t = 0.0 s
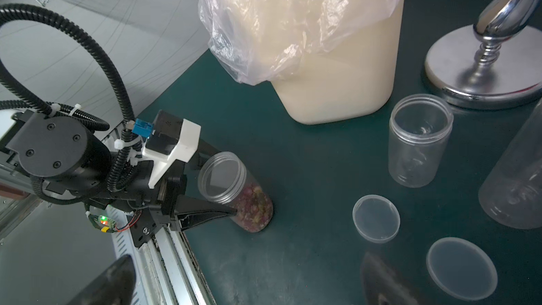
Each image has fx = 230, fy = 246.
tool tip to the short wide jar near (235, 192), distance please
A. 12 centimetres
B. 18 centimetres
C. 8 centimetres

B. 18 centimetres

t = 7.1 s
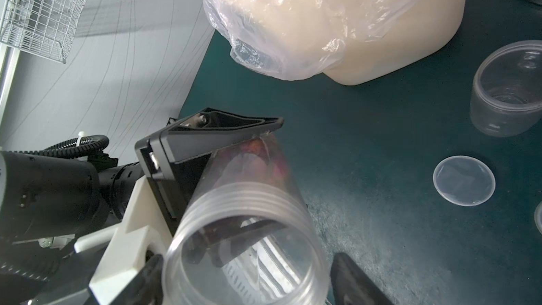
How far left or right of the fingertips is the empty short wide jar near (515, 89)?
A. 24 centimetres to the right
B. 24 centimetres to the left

A. 24 centimetres to the right

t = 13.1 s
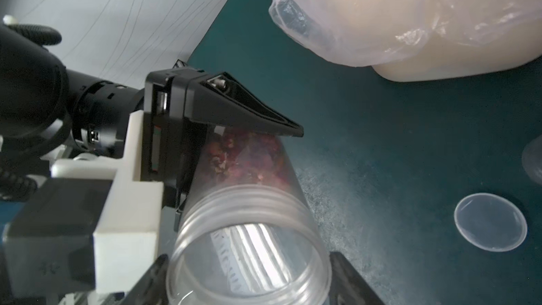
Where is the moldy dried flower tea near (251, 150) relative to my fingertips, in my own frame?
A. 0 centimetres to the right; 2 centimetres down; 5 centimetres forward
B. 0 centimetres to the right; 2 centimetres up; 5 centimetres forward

B. 0 centimetres to the right; 2 centimetres up; 5 centimetres forward

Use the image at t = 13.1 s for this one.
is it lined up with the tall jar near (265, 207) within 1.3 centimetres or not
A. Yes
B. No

B. No

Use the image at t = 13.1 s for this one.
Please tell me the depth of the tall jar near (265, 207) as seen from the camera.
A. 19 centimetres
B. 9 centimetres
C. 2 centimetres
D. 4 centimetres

B. 9 centimetres

